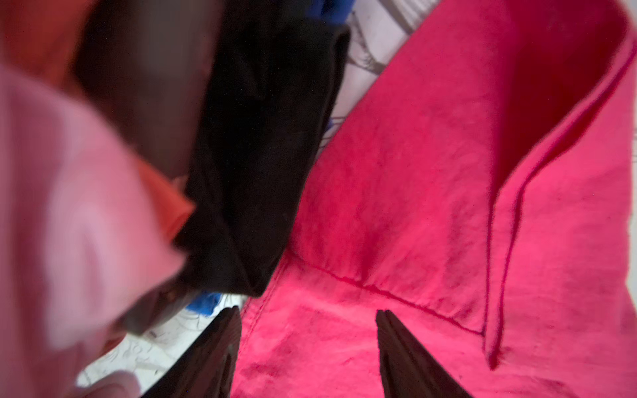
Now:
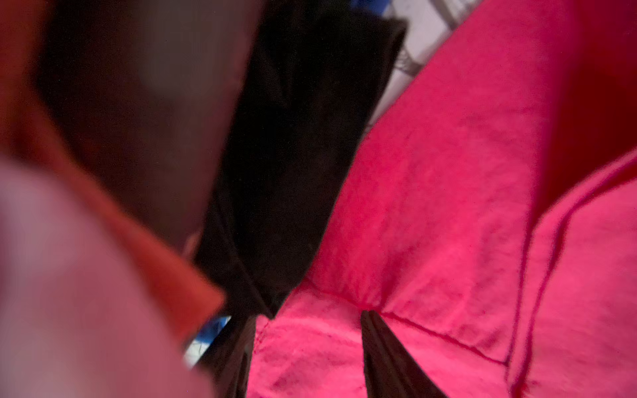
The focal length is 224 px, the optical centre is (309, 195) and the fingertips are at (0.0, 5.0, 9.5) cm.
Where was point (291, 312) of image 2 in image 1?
[281, 286]
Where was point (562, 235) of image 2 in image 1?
[519, 207]
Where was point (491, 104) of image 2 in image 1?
[449, 95]
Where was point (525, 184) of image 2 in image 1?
[484, 164]
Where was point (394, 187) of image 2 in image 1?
[368, 172]
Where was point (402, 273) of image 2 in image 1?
[380, 249]
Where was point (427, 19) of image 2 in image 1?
[386, 26]
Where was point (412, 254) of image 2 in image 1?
[388, 231]
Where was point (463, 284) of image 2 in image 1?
[437, 258]
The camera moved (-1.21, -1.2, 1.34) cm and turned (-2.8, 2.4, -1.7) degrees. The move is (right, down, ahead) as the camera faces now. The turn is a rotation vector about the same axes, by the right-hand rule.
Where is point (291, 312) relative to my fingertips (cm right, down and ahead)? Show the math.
Match in image 1: (281, 286)
Lens distortion: small
Corrected for the turn = (281, 286) rotated by (2.8, -2.4, 1.7) degrees = (270, 273)
Disparity in y = 273 - 312 = -39 px
Pixels from centre = 273 - 195 = 78 px
Depth = (focal length * move down - pixels from centre * move ahead) / disparity = (224 * (-1.2) - 78 * 1.34) / (-39) = (-268.8 - 104.52) / (-39) = -373.32 / (-39) = 9.6 cm
Right of the camera: about -0.8 cm
Down from the camera: about 4.7 cm
Offset = (right, down, depth) - fingertips = (-0.8, 4.7, 9.6) - (0.0, 5.0, 9.5) = (-0.8, -0.3, 0.1) cm
Between the fingers? yes
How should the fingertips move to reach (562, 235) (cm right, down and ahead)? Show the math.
Match in image 1: (519, 207)
Lens distortion: small
Corrected for the turn = (519, 207) rotated by (2.8, -2.4, 1.7) degrees = (501, 202)
Disparity in x = 501 - 562 = -61 px
Pixels from centre = 501 - 309 = 192 px
Depth = (focal length * move right - pixels from centre * move ahead) / disparity = (224 * (-1.21) - 192 * 1.34) / (-61) = (-271.04 - 257.28) / (-61) = -528.32 / (-61) = 8.7 cm
Right of the camera = (x - centre x) * depth / focal length = (562 - 309) * 8.7 / 224 = 9.8 cm
Down from the camera = (y - centre y) * depth / focal length = (235 - 195) * 8.7 / 224 = 1.6 cm
Offset = (right, down, depth) - fingertips = (9.8, 1.6, 8.7) - (0.0, 5.0, 9.5) = (9.8, -3.4, -0.8) cm
Between the fingers? no
